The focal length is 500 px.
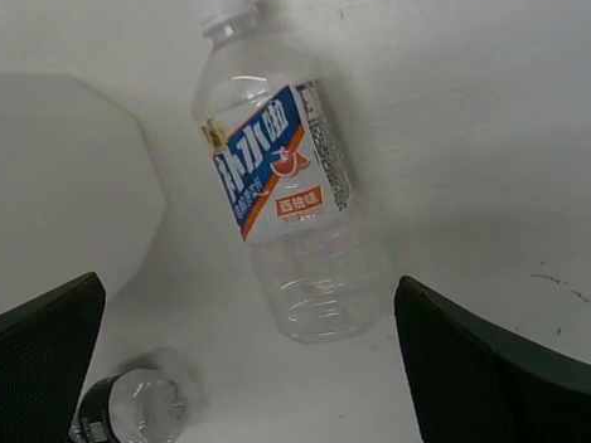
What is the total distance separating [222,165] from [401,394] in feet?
0.687

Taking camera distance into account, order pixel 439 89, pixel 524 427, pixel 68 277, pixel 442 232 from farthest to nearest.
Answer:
pixel 442 232
pixel 439 89
pixel 68 277
pixel 524 427

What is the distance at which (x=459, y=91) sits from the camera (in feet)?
0.890

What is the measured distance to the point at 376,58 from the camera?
277 millimetres

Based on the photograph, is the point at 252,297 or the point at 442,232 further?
the point at 252,297

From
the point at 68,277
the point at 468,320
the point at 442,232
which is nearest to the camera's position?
the point at 468,320

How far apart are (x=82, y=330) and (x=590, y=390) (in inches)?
4.56

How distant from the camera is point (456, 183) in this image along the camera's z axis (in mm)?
288

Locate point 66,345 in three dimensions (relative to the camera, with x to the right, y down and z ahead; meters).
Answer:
(-0.057, 0.031, 0.120)

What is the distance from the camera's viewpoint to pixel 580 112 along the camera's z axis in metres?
0.259

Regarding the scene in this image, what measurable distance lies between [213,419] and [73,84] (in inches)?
11.16

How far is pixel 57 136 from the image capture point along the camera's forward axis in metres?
0.255

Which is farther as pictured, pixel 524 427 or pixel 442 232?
pixel 442 232

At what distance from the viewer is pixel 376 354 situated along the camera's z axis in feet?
1.122

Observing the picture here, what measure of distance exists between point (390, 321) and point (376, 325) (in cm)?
1.0

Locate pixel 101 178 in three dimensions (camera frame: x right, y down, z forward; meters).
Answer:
(-0.112, -0.025, 0.280)

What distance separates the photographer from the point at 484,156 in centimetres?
27.9

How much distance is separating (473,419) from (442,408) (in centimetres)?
1.6

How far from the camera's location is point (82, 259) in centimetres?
25.8

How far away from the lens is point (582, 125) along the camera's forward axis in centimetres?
26.1

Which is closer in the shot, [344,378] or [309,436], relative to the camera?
[344,378]

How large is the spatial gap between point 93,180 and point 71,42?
0.116 m

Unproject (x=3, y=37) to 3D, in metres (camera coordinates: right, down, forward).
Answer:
(-0.206, -0.130, 0.336)
